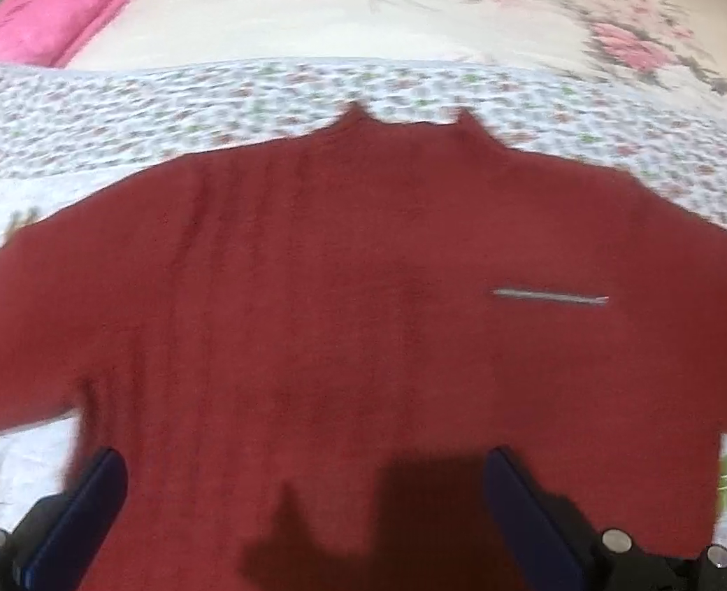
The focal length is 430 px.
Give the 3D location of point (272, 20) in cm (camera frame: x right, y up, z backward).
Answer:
(-10.0, 35.0, -45.6)

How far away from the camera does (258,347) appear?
10.43 inches

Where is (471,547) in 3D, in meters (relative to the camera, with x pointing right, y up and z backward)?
(0.069, -0.145, -0.218)

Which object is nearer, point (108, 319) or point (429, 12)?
point (108, 319)

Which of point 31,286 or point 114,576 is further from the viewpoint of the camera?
point 31,286

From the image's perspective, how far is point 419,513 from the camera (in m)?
0.227

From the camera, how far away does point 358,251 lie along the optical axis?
29.7cm

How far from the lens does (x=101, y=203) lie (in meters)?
0.290

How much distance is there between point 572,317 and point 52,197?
1.451 feet

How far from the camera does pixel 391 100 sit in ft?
1.250

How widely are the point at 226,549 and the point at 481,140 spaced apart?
1.142 ft

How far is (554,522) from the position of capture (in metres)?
0.078

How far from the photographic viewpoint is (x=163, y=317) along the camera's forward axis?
26.9cm

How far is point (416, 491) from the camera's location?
0.762ft

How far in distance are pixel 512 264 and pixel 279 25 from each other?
1.306 ft

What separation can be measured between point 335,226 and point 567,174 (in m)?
0.187

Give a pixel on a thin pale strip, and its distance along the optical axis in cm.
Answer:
[549,295], 28.1 cm

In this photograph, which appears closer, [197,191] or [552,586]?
[552,586]
